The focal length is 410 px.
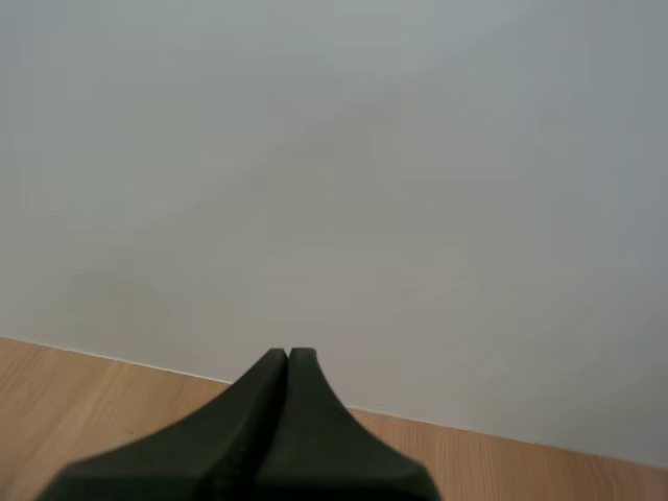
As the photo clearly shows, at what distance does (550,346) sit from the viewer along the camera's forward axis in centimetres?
33.7

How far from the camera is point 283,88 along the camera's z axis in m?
0.249

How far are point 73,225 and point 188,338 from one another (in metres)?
0.144

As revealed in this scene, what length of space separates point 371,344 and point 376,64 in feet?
0.763

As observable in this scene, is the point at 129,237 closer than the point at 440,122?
No

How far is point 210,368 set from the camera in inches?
16.52

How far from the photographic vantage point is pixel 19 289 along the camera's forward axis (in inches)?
15.44

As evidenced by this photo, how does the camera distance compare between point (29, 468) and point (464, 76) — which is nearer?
point (464, 76)

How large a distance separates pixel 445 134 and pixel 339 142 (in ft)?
0.219

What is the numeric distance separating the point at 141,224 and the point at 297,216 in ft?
0.429

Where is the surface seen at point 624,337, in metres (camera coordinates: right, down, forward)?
(0.232, 0.067, 0.322)

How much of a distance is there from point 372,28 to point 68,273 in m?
0.336

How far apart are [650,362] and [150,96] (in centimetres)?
43.5

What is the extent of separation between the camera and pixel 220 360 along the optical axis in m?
0.409

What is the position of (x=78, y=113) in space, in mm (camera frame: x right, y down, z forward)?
(-178, -98, 276)

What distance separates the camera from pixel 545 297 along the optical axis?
31.0 centimetres

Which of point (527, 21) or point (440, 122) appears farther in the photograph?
point (440, 122)

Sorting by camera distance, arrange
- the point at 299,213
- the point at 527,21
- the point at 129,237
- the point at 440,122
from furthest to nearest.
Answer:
the point at 129,237 > the point at 299,213 > the point at 440,122 > the point at 527,21

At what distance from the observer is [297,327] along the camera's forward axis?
0.365 m

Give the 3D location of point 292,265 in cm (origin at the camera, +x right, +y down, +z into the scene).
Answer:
(-3.5, 0.9, 32.6)

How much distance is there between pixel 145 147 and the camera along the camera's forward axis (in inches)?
11.19

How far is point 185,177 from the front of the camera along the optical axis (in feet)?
0.964

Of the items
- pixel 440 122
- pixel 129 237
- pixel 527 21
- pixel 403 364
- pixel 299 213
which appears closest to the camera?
pixel 527 21
